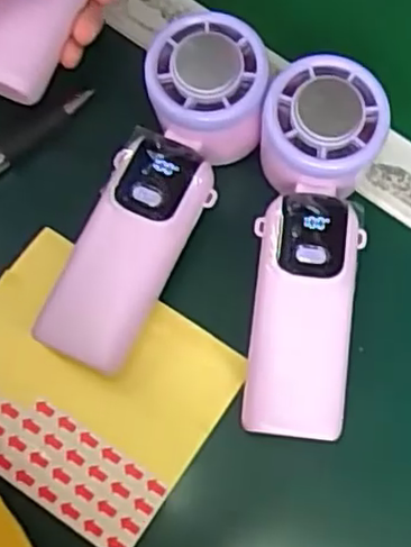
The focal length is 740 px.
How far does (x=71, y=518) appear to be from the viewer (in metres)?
0.317

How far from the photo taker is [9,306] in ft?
1.151

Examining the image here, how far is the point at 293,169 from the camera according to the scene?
32.5 centimetres

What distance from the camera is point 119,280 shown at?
0.325 meters

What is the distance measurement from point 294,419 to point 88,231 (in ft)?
0.394

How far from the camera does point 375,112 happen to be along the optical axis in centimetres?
32.3

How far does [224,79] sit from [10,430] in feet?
0.588

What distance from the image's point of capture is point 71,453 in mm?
328

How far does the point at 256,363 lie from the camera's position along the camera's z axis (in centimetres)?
31.8

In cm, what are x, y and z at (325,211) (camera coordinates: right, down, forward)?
(5.3, -2.7, 32.4)

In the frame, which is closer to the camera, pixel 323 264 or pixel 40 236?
pixel 323 264

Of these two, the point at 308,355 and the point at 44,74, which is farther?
the point at 44,74

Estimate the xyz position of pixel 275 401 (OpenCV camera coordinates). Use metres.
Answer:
(0.030, 0.054, 0.311)

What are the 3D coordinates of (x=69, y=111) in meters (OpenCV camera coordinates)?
(-0.068, -0.081, 0.377)

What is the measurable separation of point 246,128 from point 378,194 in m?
0.079

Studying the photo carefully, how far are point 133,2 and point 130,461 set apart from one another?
24.4 cm

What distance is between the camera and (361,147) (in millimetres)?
318

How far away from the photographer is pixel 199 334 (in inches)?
13.53

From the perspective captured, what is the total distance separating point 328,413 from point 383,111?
0.442 feet

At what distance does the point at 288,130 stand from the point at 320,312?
81mm

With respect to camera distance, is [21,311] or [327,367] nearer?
[327,367]
